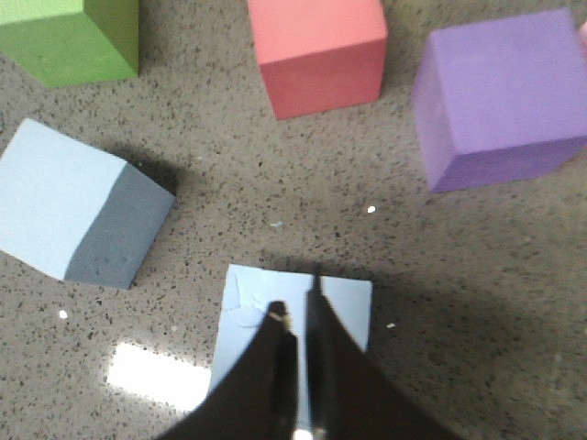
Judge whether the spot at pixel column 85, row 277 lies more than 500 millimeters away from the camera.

no

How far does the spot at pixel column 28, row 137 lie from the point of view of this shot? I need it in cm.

21.0 centimeters, roughly.

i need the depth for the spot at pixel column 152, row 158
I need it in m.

The camera is 0.269 meters from the spot at pixel column 152, row 158.

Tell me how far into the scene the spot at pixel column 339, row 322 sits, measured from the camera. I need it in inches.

3.9 inches, roughly.

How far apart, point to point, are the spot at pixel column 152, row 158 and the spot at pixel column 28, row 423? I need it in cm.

Roughly 15.6 centimeters in a straight line.

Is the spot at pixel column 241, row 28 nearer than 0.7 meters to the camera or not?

yes

